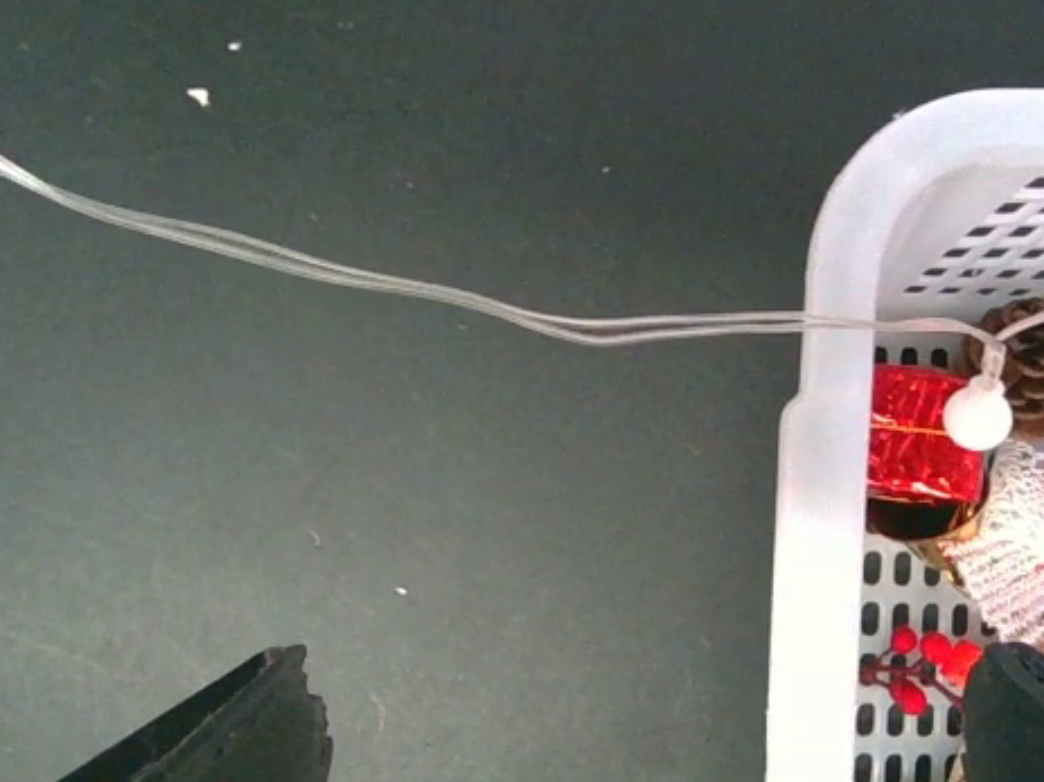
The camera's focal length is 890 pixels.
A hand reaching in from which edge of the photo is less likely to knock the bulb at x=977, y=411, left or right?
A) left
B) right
A
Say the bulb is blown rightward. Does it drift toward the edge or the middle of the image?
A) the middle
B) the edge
B
